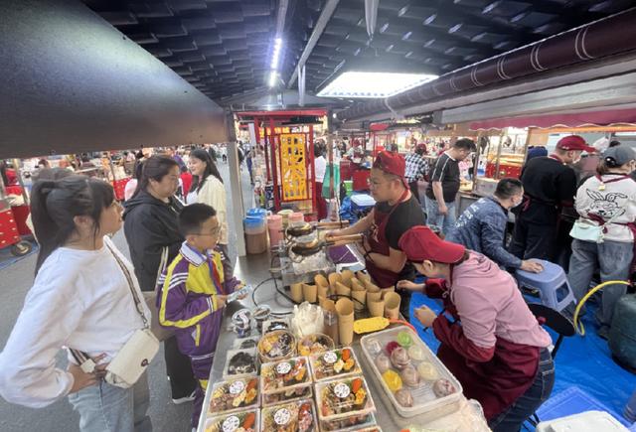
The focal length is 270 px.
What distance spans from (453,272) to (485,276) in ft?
0.48

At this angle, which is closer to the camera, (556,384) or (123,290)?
(123,290)

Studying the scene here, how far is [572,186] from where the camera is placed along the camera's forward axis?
3449mm

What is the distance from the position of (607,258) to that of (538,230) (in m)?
0.78

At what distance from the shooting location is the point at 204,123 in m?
1.98

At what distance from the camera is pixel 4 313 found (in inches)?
144

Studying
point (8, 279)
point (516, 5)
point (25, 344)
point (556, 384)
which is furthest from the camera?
point (8, 279)

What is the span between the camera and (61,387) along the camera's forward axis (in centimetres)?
105

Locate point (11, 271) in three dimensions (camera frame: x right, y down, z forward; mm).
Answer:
(-5569, 1011, 4832)

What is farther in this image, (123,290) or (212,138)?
(212,138)

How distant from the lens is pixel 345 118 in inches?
388

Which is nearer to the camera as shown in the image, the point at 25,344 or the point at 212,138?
the point at 25,344

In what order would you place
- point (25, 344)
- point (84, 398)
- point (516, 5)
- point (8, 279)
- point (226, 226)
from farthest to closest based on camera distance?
point (8, 279) > point (226, 226) > point (516, 5) > point (84, 398) > point (25, 344)

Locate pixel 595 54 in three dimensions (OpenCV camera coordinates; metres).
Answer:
(2.01, -1.17, 1.92)

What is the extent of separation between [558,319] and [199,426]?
7.33 feet

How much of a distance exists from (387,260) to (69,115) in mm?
1844

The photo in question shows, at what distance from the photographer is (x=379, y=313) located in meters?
1.62

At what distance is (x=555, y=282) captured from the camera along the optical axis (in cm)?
274

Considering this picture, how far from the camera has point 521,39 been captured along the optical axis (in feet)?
8.05

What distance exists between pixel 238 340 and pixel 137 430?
34.1 inches

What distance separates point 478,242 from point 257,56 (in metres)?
3.25

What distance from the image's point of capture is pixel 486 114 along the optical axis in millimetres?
3820

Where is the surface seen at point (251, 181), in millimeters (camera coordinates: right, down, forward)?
(-2674, -1408, 10766)
